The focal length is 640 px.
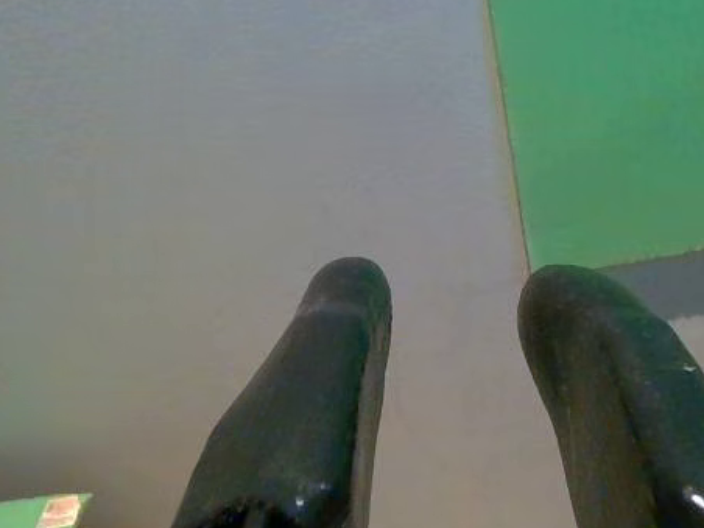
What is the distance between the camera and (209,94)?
1.083 ft

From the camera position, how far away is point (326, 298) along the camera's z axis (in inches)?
3.35

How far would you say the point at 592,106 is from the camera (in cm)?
30.7

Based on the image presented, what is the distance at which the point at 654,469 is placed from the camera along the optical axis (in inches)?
2.23

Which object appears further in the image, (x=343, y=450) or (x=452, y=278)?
(x=452, y=278)

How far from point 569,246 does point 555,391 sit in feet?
0.96

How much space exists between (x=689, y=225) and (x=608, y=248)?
0.05 metres

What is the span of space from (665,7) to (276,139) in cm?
20.3

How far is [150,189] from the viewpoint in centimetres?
37.0

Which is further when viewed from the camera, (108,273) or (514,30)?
(108,273)

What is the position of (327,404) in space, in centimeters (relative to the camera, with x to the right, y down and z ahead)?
(-0.2, 1.4, 6.4)

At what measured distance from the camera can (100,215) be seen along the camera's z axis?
0.38 meters

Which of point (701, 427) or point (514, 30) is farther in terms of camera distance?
point (514, 30)

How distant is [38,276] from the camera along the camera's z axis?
0.42 meters

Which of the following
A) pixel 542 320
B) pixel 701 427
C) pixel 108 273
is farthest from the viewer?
pixel 108 273

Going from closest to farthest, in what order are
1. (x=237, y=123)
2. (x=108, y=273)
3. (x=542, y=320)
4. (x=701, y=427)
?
(x=701, y=427) → (x=542, y=320) → (x=237, y=123) → (x=108, y=273)

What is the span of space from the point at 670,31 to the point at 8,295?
1.369 ft

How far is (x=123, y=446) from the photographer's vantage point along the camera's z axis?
516 millimetres

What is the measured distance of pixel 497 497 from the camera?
516 millimetres

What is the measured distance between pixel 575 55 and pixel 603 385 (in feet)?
0.87

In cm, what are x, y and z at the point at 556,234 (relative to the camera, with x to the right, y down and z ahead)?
(11.8, -1.7, 35.6)

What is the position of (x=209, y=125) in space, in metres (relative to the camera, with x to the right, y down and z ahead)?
(-0.075, -0.074, 0.341)

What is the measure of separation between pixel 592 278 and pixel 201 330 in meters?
0.37
